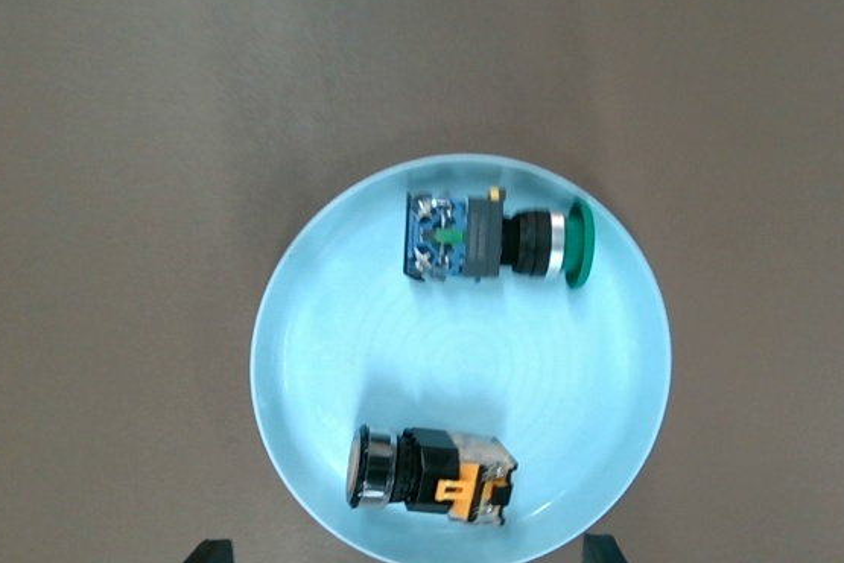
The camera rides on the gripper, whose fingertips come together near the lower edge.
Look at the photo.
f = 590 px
- the light blue plate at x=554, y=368 horizontal offset from tool tip: 6.0 centimetres to the right
- jaw tips to the light blue plate forward along the approach axis: 11.7 centimetres
